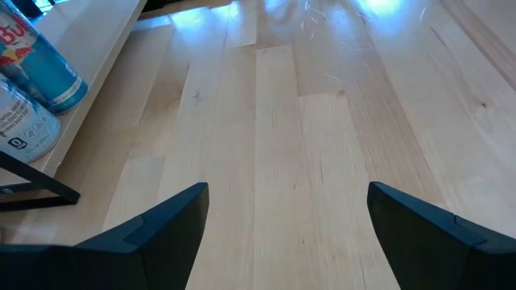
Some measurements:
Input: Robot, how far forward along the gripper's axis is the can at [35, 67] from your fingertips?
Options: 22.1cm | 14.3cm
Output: 14.3cm
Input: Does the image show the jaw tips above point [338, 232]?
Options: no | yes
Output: yes
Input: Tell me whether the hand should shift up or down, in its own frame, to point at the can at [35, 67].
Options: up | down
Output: up
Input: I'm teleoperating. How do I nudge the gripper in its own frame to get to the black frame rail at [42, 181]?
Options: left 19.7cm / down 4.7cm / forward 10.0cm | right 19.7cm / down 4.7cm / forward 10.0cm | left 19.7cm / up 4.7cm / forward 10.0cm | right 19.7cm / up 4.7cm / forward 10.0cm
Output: left 19.7cm / down 4.7cm / forward 10.0cm
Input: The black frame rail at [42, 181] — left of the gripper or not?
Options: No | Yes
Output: Yes
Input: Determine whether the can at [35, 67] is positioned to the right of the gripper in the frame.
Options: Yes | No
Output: No
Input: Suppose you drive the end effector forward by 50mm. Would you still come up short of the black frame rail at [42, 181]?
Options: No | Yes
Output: Yes
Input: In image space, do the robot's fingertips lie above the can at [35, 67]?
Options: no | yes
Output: no
